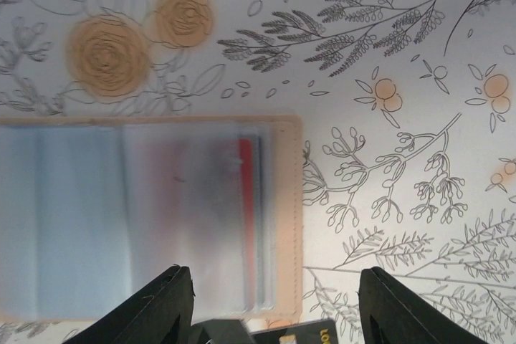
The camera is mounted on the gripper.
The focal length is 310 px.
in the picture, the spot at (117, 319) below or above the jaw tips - Below.
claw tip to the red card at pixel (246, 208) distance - 67 mm.
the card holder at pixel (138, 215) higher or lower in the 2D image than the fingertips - Higher.
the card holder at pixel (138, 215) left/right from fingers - Left: 70 mm.
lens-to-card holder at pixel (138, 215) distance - 157 mm.
